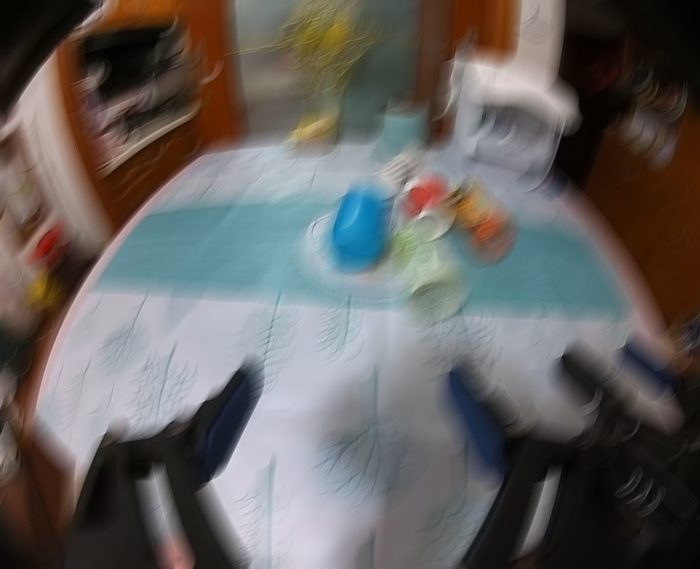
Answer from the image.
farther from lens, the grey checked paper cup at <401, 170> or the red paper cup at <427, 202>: The grey checked paper cup.
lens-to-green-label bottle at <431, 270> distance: 250 mm.
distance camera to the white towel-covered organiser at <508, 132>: 454 mm.
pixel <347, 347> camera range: 268 mm.
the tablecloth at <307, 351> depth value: 266 mm.
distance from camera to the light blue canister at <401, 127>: 520 mm.
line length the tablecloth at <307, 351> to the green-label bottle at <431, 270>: 147 mm.
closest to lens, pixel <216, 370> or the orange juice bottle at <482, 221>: Pixel <216, 370>.
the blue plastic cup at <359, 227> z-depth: 307 mm.
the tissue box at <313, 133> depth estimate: 572 mm.
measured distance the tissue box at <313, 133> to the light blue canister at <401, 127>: 215 mm.
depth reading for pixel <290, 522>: 160 mm.
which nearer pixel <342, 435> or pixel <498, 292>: Pixel <342, 435>.
